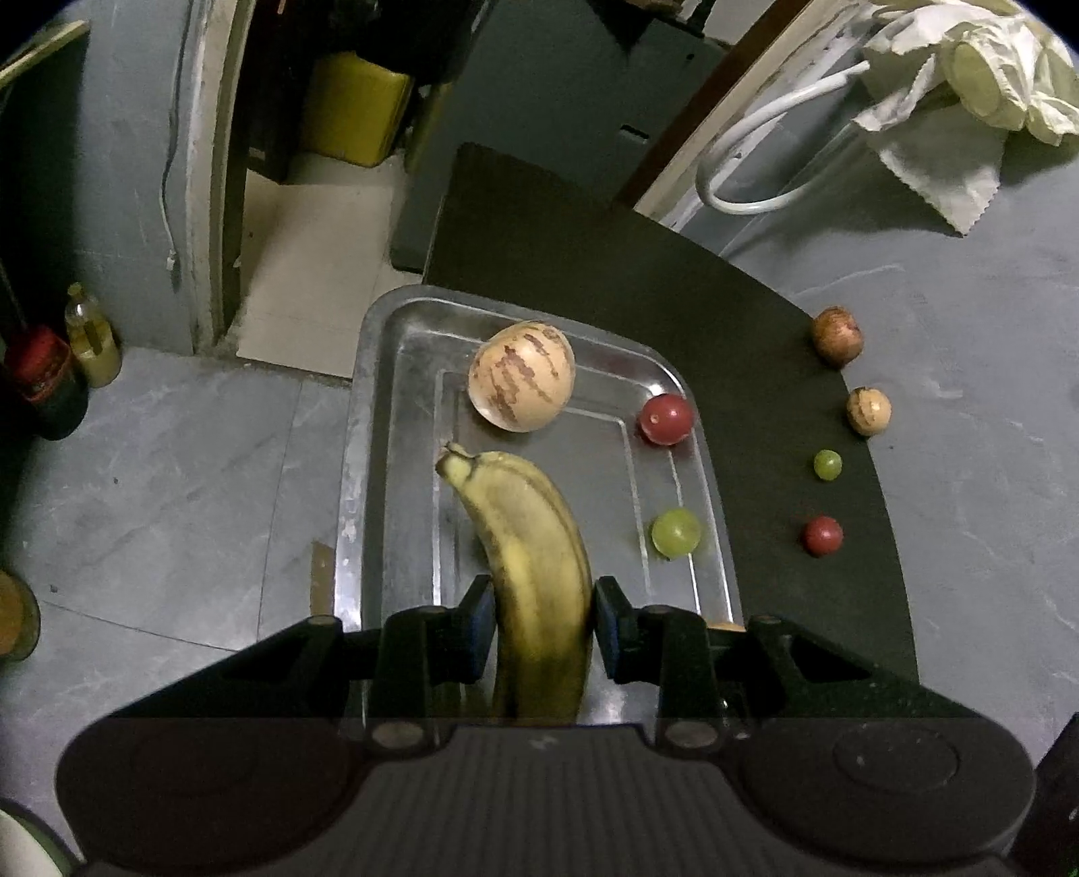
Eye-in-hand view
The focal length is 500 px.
The tan fruit at [522, 376] is approximately 52 millimeters in width.
